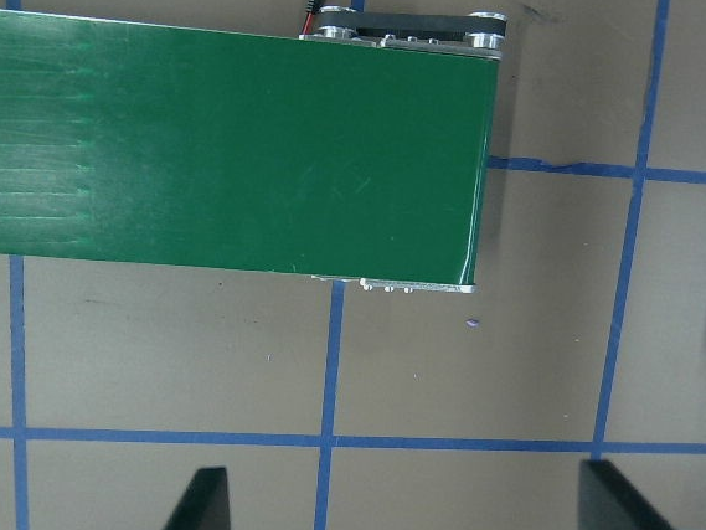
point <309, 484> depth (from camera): 19.1 inches
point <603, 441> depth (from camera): 19.7 inches
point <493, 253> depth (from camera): 18.1 inches
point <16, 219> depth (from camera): 14.2 inches
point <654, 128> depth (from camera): 17.8 inches
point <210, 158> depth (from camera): 14.3 inches
